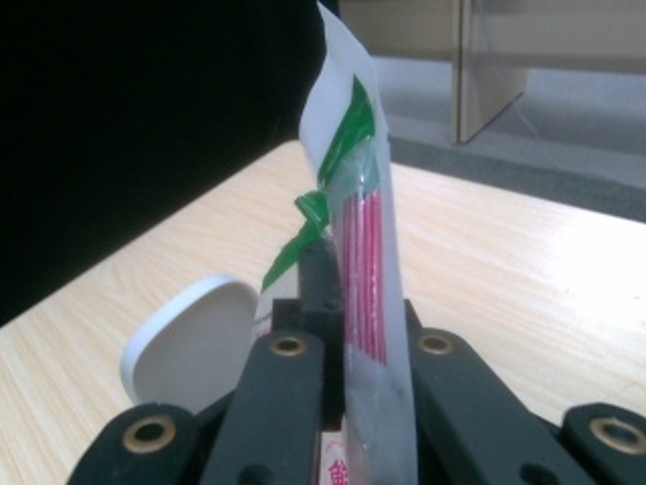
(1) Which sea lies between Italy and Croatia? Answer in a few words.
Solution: The Adriatic Sea
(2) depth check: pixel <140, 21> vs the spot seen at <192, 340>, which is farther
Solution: pixel <140, 21>
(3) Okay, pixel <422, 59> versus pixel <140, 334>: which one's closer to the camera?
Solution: pixel <140, 334>
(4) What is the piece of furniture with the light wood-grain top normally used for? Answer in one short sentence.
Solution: It is a table, normally used for putting things on or working at.
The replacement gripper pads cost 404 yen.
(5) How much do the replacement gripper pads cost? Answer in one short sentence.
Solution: The replacement gripper pads cost 404 yen.
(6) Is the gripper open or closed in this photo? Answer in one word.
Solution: Closed
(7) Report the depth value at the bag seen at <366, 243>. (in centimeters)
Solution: 7.7 cm
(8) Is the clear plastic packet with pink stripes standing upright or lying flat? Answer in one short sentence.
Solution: The packet is being held upright.
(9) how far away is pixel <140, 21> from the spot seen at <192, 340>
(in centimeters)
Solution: 85.5 cm
